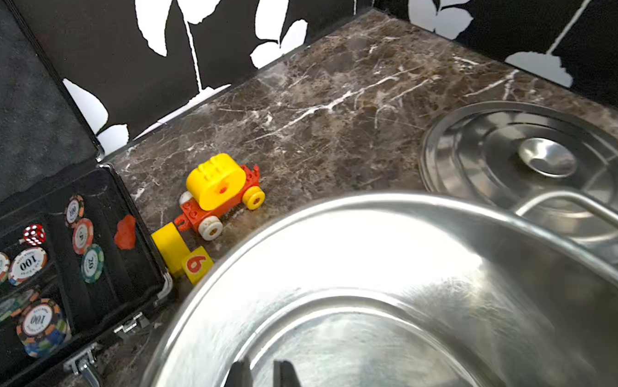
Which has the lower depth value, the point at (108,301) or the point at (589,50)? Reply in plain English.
The point at (108,301) is closer.
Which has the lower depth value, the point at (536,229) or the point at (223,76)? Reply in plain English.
The point at (536,229) is closer.
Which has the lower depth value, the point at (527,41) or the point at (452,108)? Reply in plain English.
The point at (452,108) is closer.
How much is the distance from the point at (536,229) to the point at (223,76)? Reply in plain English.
It's about 50.0 centimetres.
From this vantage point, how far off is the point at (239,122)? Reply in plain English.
It's roughly 47.7 centimetres from the lens.
